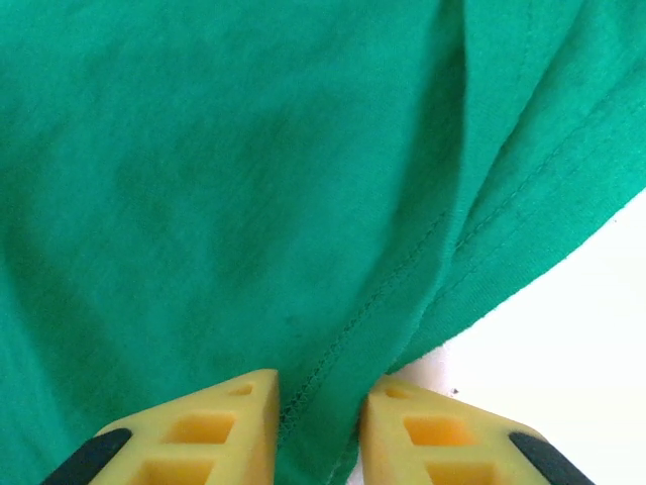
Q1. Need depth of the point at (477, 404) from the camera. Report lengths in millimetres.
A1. 90 millimeters

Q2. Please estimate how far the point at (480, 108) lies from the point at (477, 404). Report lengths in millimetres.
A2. 64 millimeters

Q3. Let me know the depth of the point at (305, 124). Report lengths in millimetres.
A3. 90 millimeters

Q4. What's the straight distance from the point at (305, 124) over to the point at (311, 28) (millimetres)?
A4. 21 millimeters

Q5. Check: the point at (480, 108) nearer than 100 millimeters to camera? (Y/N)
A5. Y

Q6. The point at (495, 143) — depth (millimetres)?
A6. 80 millimeters

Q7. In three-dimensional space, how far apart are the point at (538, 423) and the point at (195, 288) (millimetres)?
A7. 85 millimeters

